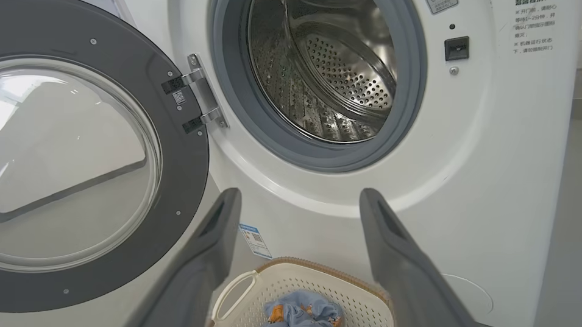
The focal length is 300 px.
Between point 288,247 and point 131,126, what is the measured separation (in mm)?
371

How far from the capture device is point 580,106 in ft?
2.495

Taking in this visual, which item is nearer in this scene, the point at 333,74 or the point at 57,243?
the point at 57,243

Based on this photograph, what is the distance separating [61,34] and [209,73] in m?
0.194

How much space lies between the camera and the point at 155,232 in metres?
0.482

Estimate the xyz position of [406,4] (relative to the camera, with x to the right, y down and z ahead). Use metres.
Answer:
(0.109, -0.150, 0.274)

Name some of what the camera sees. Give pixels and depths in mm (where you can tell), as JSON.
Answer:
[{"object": "door", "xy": [47, 149]}, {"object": "basket", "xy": [241, 314], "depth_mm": 505}]

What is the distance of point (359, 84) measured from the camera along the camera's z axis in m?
0.671

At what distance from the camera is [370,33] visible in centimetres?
59.9

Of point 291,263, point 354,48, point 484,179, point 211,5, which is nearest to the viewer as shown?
point 484,179

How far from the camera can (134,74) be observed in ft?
1.334

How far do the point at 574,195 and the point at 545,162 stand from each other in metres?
0.490

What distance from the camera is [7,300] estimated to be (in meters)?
0.379

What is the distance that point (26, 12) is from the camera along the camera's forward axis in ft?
1.071

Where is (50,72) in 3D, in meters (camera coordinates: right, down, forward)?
(-0.300, -0.114, 0.357)

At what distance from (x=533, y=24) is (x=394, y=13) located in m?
0.112

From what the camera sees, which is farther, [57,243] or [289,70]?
[289,70]

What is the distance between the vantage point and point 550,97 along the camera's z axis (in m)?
0.243
